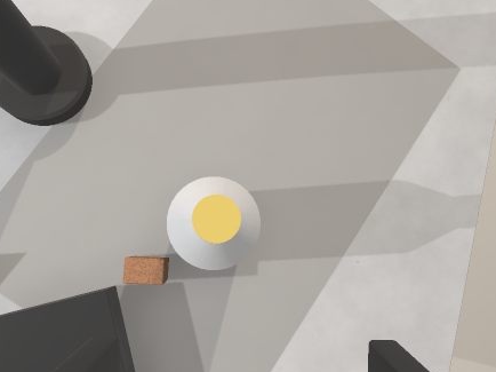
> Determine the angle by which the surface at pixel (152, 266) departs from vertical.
Around 89°
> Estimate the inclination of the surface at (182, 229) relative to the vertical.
Around 36°
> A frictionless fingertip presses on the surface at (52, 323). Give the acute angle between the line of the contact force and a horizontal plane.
Around 90°
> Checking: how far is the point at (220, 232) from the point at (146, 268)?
Around 11.4 cm
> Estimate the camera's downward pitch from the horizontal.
Around 79°
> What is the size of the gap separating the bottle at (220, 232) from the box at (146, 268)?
Around 1.4 cm
